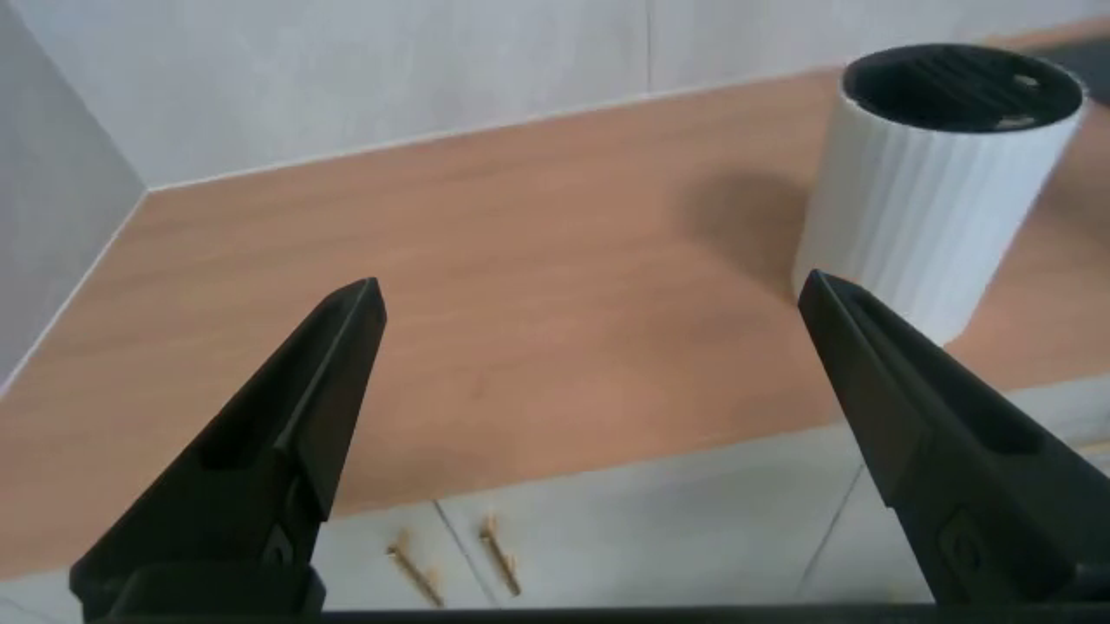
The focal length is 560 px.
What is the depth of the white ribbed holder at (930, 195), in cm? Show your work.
True size ≈ 13.4 cm
Edges: (823, 158), (1019, 227)
Size in pixels = √((1019 - 823)² + (227 - 158)²) = 208 px
Distance from the camera = focal length × true size / size in pixels = 560 × 13.4 / 208 = 36.1 cm
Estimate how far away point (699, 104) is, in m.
0.800
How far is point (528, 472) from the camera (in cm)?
43.2
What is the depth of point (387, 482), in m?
0.442
